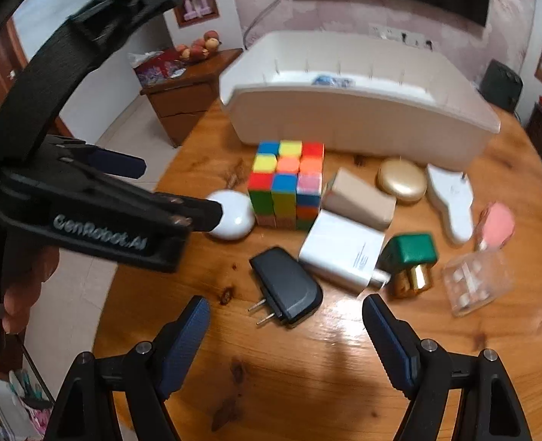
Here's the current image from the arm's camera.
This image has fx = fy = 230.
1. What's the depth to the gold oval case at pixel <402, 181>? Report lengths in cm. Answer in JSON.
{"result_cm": 20.2}
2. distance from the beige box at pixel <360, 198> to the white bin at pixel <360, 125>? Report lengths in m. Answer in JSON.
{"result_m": 0.086}
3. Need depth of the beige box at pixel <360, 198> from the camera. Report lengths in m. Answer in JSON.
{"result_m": 0.169}
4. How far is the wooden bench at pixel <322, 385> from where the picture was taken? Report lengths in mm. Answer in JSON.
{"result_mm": 138}
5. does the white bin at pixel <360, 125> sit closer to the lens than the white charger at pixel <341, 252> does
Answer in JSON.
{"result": false}
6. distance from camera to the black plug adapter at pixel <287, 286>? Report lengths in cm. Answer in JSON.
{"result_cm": 16.0}
